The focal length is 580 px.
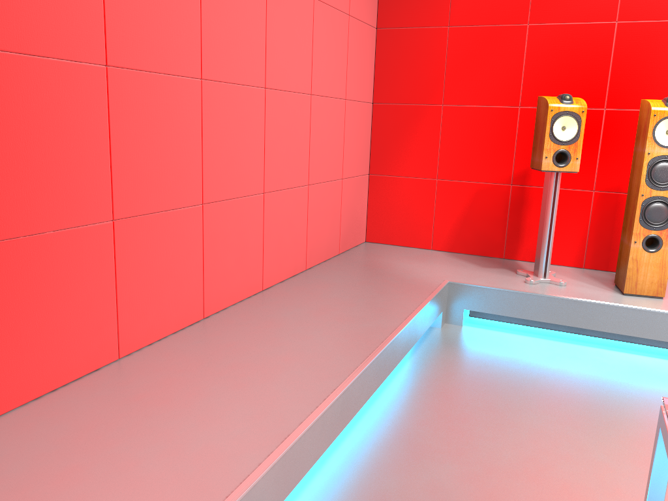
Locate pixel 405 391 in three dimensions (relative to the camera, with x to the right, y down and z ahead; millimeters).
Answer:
(303, 600, 2457)

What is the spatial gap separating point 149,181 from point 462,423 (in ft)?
4.86

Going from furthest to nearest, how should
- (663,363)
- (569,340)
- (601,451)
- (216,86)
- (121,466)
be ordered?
1. (569,340)
2. (663,363)
3. (216,86)
4. (601,451)
5. (121,466)

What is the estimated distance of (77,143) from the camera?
1.77 metres

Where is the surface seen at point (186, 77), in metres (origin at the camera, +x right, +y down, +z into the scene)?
(-0.56, -0.66, 2.21)

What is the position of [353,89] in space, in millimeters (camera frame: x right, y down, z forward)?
(124, -1038, 3733)

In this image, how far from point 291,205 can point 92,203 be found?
139cm

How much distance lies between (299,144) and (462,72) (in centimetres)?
137

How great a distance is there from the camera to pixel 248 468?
1444 millimetres

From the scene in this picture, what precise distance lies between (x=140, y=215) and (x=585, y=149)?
2.77m

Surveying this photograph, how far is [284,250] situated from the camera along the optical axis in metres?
3.13

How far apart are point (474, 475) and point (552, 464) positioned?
0.96 ft

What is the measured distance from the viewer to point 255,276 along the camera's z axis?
2869 mm

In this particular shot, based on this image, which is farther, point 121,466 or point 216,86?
point 216,86

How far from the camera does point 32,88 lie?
1612 millimetres

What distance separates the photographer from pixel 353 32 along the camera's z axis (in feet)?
11.9

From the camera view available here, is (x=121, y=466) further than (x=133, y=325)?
No

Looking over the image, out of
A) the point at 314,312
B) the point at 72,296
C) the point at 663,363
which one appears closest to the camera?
the point at 72,296

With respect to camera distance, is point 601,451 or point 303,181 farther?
point 303,181

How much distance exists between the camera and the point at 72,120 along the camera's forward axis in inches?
68.8

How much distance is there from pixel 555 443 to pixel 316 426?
37.4 inches

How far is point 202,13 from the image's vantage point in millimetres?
2249

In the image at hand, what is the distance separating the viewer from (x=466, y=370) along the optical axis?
270 cm
